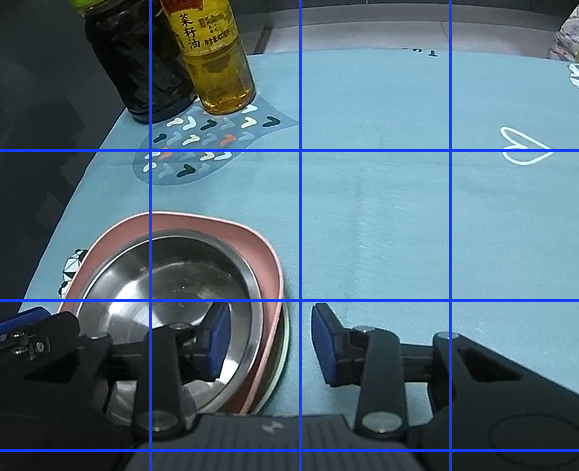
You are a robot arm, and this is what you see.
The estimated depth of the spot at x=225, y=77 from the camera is 319 millimeters.
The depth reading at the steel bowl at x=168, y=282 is 200 millimeters.
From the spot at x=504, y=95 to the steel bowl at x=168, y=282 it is 326 millimeters.
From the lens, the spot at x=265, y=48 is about 1391 millimeters away.
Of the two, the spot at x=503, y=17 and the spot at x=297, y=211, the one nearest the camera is the spot at x=297, y=211.
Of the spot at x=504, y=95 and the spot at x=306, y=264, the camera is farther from the spot at x=504, y=95.
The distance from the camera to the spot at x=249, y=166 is 304 millimeters.
